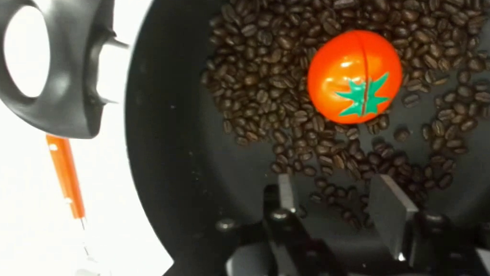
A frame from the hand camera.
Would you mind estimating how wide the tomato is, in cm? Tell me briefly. Probably around 5.9 cm.
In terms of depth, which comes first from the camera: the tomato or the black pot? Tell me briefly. It's the tomato.
